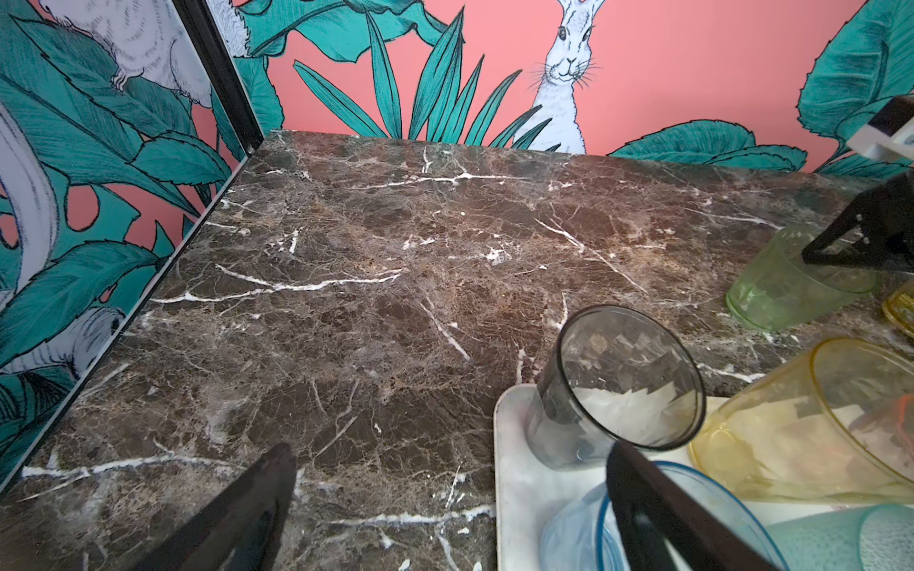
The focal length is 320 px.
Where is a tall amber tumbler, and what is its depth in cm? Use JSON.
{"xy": [810, 437], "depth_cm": 19.1}
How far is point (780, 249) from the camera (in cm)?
32.2
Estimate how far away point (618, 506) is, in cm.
8.9
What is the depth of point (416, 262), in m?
0.415
